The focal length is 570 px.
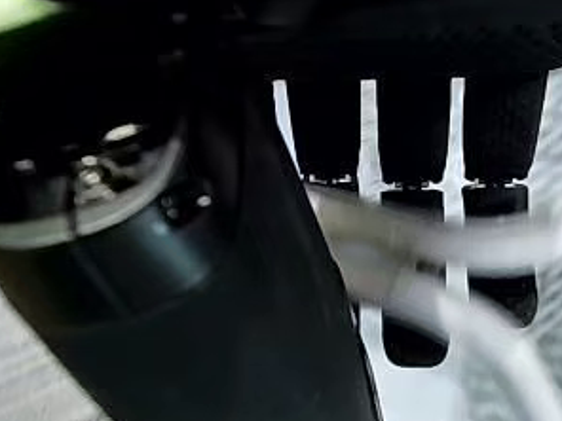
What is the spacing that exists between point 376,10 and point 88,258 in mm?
38

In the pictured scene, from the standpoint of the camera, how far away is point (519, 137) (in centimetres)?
10.2

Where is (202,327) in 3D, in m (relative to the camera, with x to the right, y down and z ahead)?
(-0.009, 0.014, 0.068)

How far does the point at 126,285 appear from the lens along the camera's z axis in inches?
2.49

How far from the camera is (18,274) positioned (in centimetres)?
6.4

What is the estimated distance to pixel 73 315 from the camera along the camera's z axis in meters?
0.066

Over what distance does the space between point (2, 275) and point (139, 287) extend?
0.57 inches

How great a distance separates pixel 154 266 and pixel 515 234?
0.236 feet

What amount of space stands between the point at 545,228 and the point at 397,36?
0.062 meters

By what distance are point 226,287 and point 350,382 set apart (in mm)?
33

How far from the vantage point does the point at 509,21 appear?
59 mm

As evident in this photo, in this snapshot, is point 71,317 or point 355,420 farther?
point 355,420

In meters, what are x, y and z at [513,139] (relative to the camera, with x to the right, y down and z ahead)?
(0.043, -0.013, 0.102)

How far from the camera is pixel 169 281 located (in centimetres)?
6.4

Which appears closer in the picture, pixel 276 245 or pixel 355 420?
pixel 276 245

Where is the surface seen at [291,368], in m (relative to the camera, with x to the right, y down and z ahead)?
(0.001, 0.022, 0.078)

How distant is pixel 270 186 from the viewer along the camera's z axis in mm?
70

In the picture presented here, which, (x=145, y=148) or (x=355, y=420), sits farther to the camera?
(x=355, y=420)

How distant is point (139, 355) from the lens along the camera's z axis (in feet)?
0.226

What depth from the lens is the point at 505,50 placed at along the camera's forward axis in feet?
0.220
